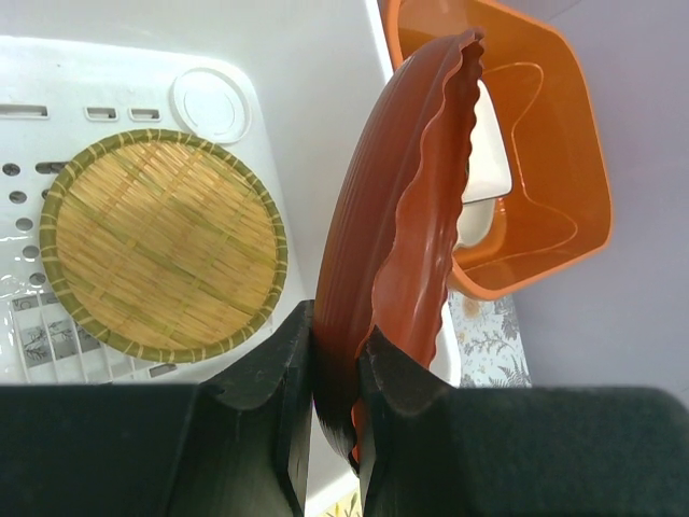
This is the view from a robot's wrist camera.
### What depth does the camera see the surface at <650, 19> at? (Unit: centimetres) Roughly is fine.
51

### How far back from the surface at <629, 418> is the surface at <315, 350> along the optical axis? (Unit: centimetres) Roughly is fine.
8

### the depth at the surface at <321, 349>? (Unit: centimetres) Roughly is fine.
11

### Report the depth value at the surface at <282, 251>. (Unit: centimetres) Roughly is fine.
36

### What is the distance between the camera and the surface at <507, 437>? (Unit: centimetres) Roughly is fine.
3

